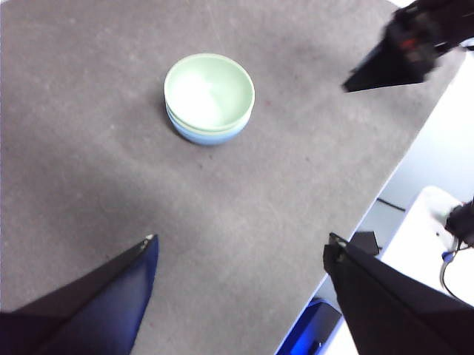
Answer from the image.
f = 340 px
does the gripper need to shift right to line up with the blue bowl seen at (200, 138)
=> no
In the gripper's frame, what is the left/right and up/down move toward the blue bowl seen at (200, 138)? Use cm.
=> 6.7 cm to the left, 5.6 cm down
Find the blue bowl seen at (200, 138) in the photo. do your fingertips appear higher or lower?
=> lower
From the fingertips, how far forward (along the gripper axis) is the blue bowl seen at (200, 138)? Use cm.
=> ~40.7 cm
